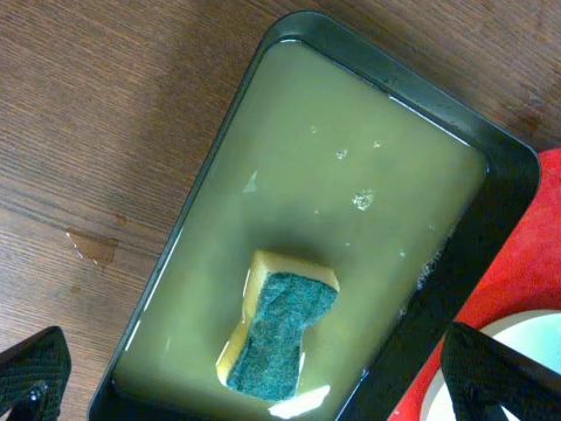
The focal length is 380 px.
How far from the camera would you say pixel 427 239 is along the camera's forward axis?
0.899 ft

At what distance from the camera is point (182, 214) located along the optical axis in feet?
0.756

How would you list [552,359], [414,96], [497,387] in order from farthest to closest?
[552,359] → [414,96] → [497,387]

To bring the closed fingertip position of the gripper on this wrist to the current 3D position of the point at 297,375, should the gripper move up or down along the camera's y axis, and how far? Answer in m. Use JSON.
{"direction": "down", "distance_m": 0.077}

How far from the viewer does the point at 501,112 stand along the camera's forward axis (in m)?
0.265

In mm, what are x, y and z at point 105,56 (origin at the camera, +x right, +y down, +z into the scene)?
(-96, -85, 203)

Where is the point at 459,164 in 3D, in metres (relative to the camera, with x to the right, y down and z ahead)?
(0.121, -0.031, 0.263)

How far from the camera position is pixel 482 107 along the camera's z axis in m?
0.261

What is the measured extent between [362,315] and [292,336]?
0.210 ft

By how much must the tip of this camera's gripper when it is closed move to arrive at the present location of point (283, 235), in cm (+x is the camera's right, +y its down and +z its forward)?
(0.8, -1.7, 15.6)

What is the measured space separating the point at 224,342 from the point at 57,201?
0.467 feet

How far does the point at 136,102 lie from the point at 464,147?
0.212m

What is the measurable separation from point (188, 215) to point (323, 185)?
0.287 feet

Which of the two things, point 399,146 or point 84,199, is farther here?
point 399,146

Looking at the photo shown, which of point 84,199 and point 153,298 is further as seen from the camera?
point 153,298

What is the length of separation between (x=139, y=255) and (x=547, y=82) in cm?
29.6

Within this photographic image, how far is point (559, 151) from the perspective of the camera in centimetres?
26.3

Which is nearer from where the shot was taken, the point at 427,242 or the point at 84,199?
the point at 84,199

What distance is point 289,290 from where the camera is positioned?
0.232m

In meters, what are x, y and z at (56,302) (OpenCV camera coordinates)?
(-0.143, 0.059, 0.233)

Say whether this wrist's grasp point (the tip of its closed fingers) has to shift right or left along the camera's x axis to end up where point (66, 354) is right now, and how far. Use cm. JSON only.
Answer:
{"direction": "left", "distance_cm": 4.7}

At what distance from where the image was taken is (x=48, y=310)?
233 mm

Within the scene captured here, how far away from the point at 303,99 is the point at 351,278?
0.127 m

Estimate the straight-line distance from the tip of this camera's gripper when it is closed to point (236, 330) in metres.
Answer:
0.170

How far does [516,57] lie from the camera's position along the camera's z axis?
0.257 metres

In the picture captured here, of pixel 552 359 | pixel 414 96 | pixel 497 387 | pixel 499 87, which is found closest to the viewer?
pixel 497 387

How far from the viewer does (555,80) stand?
0.267 metres
